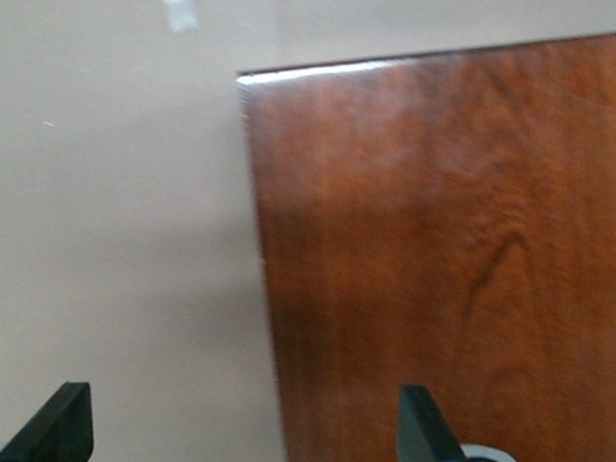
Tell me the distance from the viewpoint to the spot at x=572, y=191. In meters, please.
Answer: 0.325 m
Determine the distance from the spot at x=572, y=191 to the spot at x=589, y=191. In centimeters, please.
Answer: 1.1 cm
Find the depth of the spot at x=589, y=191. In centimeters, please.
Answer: 32.6 cm
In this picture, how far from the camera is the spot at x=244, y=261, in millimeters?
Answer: 535 mm
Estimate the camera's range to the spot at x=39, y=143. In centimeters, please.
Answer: 49.3 cm
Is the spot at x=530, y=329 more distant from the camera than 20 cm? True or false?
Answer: true
